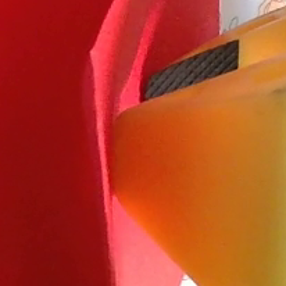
farther of the spot at (22, 10) and the spot at (164, 32):
spot at (164, 32)
farther of the spot at (242, 125) and the spot at (181, 272):
spot at (181, 272)
farther of the spot at (267, 25) and the spot at (267, 244):
spot at (267, 25)
